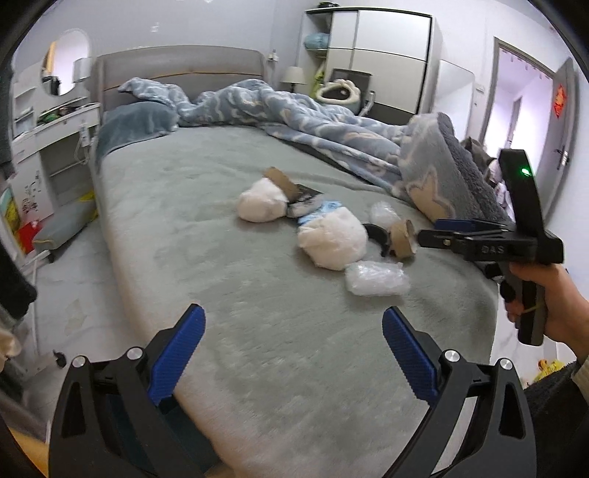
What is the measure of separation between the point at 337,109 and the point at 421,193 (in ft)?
3.972

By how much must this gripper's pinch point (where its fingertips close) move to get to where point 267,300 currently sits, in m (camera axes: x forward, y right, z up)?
(0.066, -0.023, -0.016)

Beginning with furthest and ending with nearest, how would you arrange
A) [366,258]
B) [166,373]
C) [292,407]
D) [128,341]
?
[128,341], [366,258], [292,407], [166,373]

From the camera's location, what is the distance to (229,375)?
0.144 metres

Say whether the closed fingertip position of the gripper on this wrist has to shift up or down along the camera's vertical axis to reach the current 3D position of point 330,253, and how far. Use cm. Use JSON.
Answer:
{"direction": "up", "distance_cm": 2.4}

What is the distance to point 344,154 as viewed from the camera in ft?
1.672

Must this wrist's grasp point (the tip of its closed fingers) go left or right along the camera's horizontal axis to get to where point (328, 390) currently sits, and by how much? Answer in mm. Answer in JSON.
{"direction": "right", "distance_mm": 26}

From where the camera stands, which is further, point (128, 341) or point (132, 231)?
point (128, 341)

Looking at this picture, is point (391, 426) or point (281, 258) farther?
point (281, 258)

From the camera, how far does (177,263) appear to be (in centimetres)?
22.7

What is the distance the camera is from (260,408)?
4.98 inches

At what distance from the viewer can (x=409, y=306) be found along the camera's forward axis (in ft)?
0.652

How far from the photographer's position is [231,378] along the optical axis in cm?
14.3

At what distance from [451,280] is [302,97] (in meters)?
0.996

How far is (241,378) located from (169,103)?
4.112ft

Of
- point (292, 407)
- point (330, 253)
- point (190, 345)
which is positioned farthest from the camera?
point (330, 253)

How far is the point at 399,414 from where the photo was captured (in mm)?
115

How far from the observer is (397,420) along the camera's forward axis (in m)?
0.112

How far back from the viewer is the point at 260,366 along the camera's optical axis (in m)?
0.149

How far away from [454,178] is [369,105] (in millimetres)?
1965

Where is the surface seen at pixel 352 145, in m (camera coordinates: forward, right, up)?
(0.525, 0.153, 0.250)

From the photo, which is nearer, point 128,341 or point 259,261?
point 259,261

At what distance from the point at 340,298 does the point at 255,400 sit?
0.119 meters

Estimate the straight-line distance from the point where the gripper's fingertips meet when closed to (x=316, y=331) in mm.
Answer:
61

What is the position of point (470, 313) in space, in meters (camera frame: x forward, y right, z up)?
(0.187, 0.199, -0.079)

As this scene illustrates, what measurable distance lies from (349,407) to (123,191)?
20.34 inches

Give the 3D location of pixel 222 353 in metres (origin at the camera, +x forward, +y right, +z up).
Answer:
(0.156, -0.055, -0.087)
